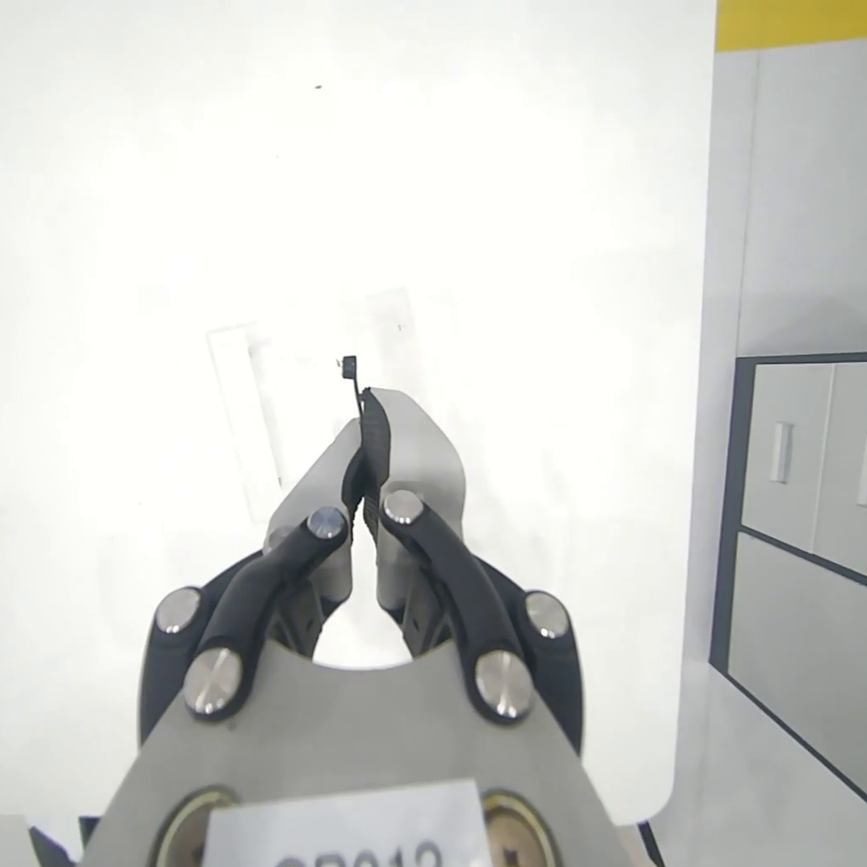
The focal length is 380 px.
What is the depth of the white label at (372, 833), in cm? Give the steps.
Real size ≈ 3.2 cm
Endpoints: (207, 833), (485, 833)
Size in pixels = 485 − 207 = 278 px
Distance = focal length × real size / size in pixels = 380 × 3.2 / 278 = 4.4 cm
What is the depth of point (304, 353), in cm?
21.0
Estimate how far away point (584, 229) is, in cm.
19.9
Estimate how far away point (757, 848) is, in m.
1.04
